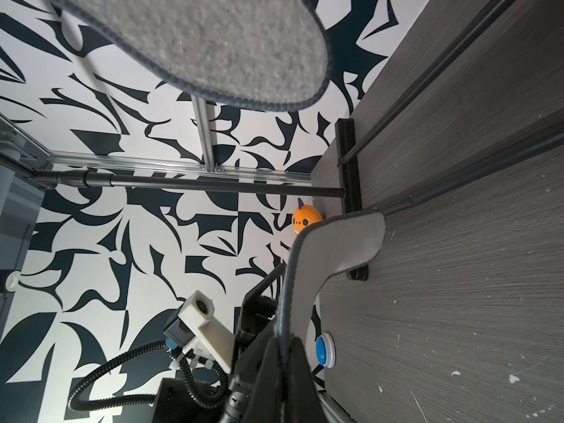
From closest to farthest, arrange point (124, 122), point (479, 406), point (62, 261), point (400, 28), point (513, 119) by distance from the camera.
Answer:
point (513, 119)
point (479, 406)
point (400, 28)
point (124, 122)
point (62, 261)

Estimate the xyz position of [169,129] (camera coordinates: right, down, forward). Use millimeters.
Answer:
(-337, -229, 722)

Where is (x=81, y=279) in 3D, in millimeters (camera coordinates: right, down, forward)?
(-625, 197, 752)

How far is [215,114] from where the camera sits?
0.67m

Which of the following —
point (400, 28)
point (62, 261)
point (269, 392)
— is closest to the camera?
point (269, 392)

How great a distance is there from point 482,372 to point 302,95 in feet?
1.19

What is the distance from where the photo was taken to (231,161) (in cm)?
89.6

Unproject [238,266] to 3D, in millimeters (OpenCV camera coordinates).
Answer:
(-156, 185, 859)

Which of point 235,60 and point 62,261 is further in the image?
point 62,261

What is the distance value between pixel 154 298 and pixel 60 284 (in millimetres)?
273

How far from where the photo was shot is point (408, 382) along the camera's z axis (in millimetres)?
394

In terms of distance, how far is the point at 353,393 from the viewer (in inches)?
22.49

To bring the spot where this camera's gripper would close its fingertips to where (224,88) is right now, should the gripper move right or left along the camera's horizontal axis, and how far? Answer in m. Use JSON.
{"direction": "left", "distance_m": 0.034}

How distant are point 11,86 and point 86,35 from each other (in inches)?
11.02

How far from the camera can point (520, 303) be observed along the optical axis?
0.795ft

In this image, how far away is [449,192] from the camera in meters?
0.33

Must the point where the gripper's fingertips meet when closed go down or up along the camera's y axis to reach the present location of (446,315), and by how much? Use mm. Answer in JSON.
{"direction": "down", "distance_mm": 85}

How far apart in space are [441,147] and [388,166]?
0.12 m

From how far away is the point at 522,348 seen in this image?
238 millimetres

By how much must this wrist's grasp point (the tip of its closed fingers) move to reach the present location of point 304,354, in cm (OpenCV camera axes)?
(0.5, -0.5, -1.4)

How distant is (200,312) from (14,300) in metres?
0.83

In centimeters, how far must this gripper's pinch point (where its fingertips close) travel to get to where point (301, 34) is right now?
14.7

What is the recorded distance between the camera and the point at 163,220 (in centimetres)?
85.3

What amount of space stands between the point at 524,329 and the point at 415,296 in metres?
0.15

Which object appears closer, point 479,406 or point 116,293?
point 479,406

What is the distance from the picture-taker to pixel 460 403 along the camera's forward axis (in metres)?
0.30
